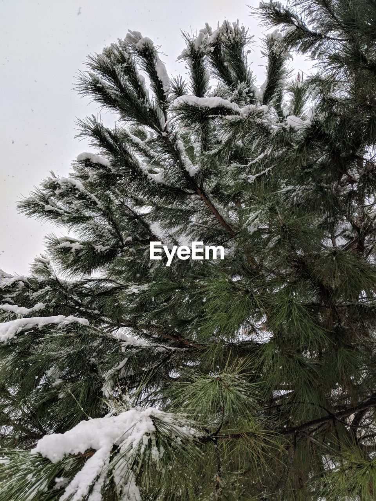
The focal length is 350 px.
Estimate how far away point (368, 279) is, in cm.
194.9
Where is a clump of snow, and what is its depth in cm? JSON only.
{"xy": [206, 102], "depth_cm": 173.7}
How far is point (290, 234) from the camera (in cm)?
190.4
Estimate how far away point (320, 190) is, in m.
2.458
